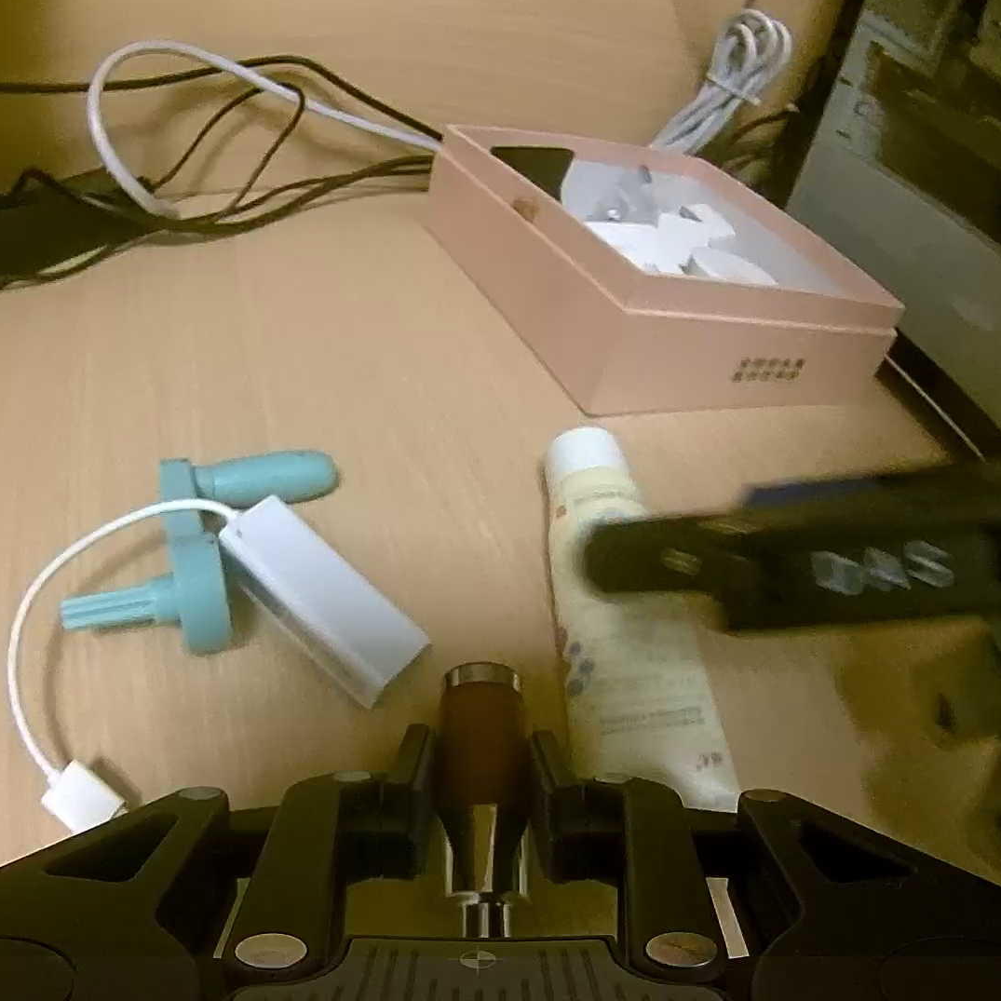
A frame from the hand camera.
1. Give me the width of the white adapter seen at (357, 635), please. Measure in cm.
The white adapter seen at (357, 635): about 2.5 cm.
2. please estimate depth for the pink box
Measure in cm.
The camera is 25.8 cm from the pink box.
3. distance camera the cream tube
Measure in cm.
I'd estimate 17.1 cm.
